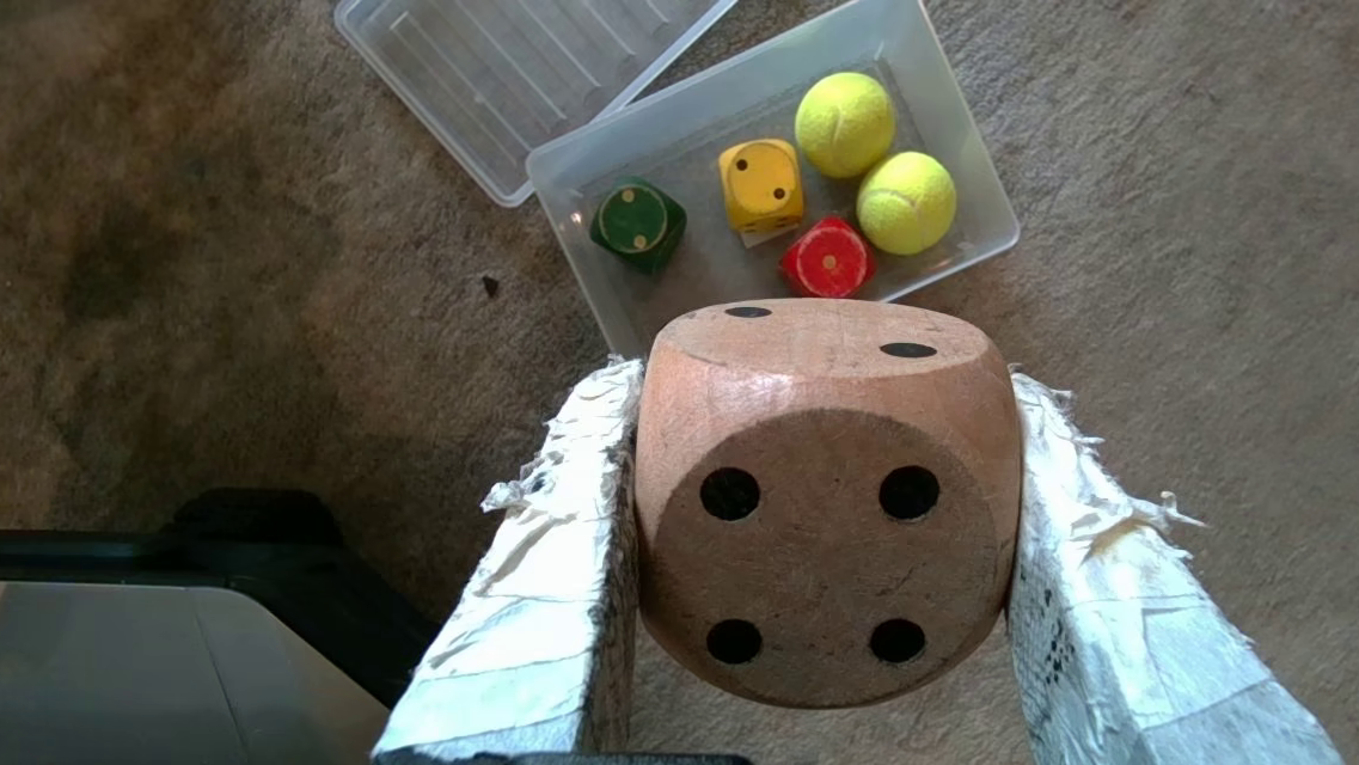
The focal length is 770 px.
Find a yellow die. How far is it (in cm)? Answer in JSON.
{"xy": [758, 165], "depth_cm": 50.2}
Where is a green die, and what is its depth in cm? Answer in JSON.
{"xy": [641, 219], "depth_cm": 50.6}
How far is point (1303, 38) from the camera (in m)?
0.547
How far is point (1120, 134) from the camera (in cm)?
55.2
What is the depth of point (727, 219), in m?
0.552
